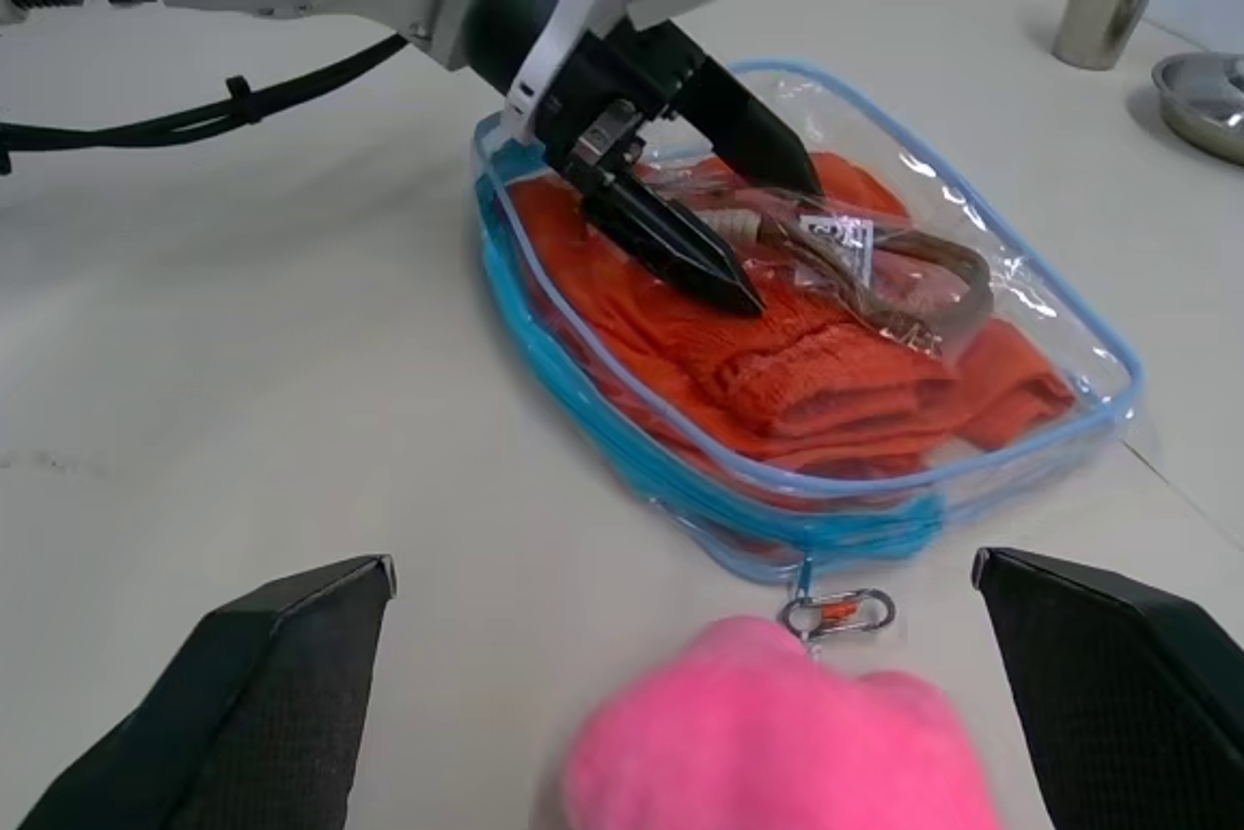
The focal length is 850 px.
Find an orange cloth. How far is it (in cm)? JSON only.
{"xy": [798, 386], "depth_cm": 26.0}
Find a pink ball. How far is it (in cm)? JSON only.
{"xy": [783, 809], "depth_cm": 15.3}
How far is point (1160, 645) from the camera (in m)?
0.069
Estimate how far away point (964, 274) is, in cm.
30.0
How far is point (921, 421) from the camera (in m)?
0.275
